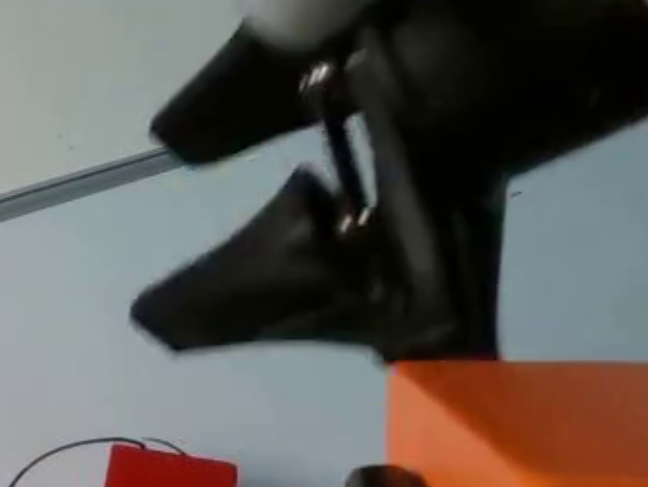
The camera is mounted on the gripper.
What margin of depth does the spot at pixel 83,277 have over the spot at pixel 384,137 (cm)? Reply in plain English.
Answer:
28.2 cm.
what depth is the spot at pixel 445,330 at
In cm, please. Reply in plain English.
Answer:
It's about 26.1 cm away.
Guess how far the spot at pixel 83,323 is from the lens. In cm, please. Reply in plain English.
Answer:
54.2 cm, roughly.
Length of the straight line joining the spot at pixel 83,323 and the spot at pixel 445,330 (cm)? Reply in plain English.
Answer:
31.4 cm
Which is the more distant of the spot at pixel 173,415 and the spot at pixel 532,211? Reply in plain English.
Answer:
The spot at pixel 532,211 sits farther back.
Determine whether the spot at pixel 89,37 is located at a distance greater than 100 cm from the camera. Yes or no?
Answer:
No.
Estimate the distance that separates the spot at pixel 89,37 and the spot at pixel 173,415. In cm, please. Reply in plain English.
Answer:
About 26.9 cm.
